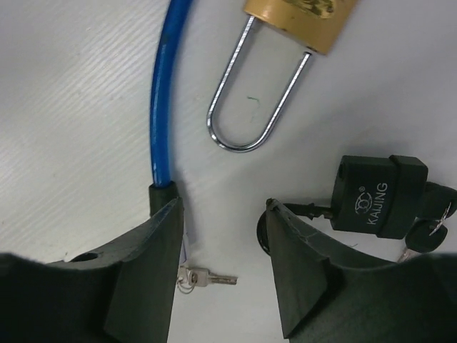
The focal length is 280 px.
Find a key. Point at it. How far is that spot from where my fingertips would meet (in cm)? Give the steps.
Where the fingertips would meet: at (224, 204), depth ≈ 14.9 cm
Key: at (201, 276), depth ≈ 23.3 cm
Forward = object depth - fingertip depth = 23.3 - 14.9 = 8.4 cm
Right of the fingertips ≈ -2.1 cm
Down from the fingertips ≈ 7.1 cm
Total distance = √(forward² + right² + down²) = √(8.4² + (-2.1)² + 7.1²) = 11.2 cm
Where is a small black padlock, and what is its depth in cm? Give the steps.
Pixel: (376, 198)
Opposite edges: (372, 233), (384, 158)
Size in pixels = √((384 - 372)² + (233 - 158)²) = 76 px
True size ≈ 5.1 cm
Depth = focal length × true size / size in pixels = 280 × 5.1 / 76 = 18.8 cm
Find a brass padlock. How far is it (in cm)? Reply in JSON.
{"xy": [316, 21], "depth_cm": 15.6}
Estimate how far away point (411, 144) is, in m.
0.19
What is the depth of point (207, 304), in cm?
24.4
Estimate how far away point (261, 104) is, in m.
0.19
